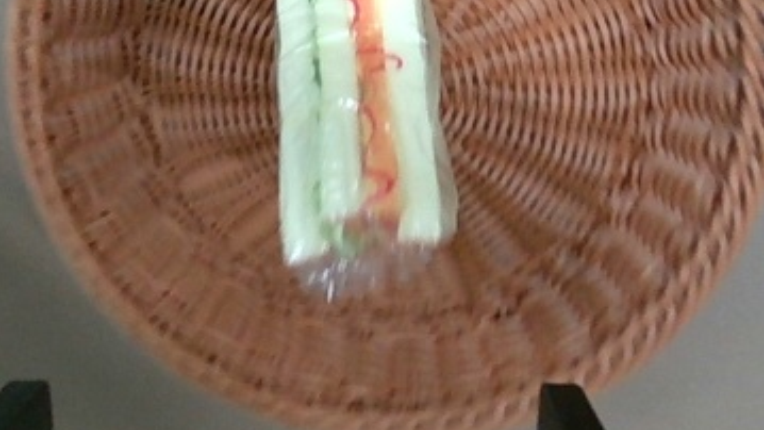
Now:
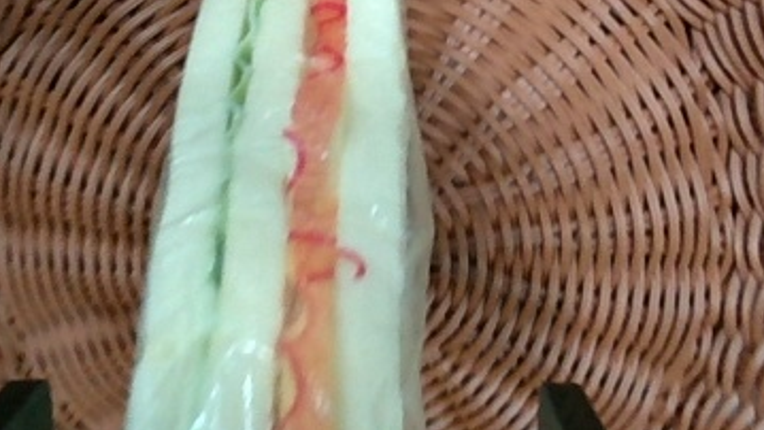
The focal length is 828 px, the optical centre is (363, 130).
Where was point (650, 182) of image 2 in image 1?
[586, 13]
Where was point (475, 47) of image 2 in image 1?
out of view
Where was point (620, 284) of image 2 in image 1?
[576, 85]
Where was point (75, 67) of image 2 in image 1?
out of view
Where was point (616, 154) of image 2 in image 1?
out of view
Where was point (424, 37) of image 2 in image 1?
out of view
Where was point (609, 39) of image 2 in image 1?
out of view
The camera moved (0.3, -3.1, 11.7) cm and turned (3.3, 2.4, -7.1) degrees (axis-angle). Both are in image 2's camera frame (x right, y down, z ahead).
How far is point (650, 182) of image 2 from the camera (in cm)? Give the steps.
Same point in image 1: (586, 13)
Lens distortion: small
Without the rotation = (586, 13) rotated by (-3.3, -2.4, 7.1) degrees = (558, 88)
Disparity in y = 88 - 182 = -94 px
Pixels from centre = 88 - 130 = -42 px
Depth = (focal length * move down - pixels from centre * move ahead) / disparity = (828 * (-3.1) - (-42) * 11.7) / (-94) = (-2566.8 - (-491.4)) / (-94) = -2075.4 / (-94) = 22.1 cm
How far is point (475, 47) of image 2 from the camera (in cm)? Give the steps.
Same point in image 1: out of view, so can't triangulate
Estimated depth: about 22.2 cm
